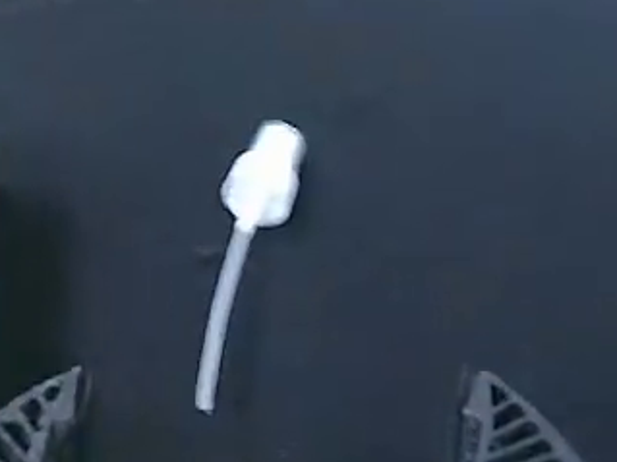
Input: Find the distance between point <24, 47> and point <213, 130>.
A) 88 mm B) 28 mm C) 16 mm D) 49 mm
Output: A
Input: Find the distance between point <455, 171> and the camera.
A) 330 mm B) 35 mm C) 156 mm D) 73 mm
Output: A
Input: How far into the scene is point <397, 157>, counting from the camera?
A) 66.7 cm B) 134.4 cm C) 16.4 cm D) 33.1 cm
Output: D
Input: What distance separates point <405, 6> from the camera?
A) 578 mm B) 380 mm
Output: B
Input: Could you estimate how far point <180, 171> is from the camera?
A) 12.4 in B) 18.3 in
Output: A
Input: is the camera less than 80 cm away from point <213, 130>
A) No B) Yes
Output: B
